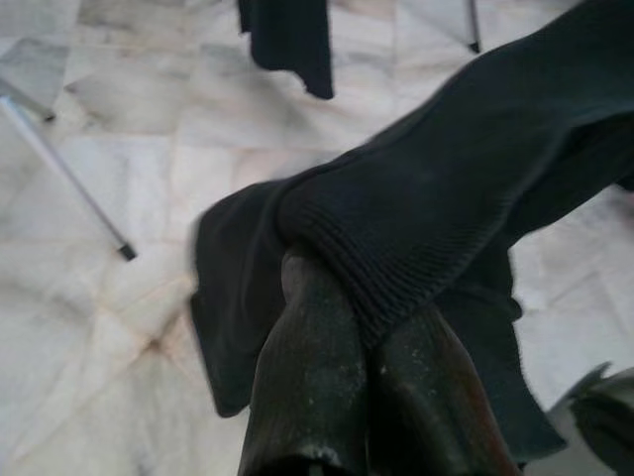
### Tell me how far it is between point (187, 79) and point (82, 245). Measure in metres. Roughly is fine.
approx. 0.49 meters

### How far does point (187, 79) lie from the point of view of this shot in metres? Roughly is fine.
approx. 1.02 meters

### What's the z-distance of point (473, 17) from the camera in metres? Roughly is fine.
approx. 1.06 meters

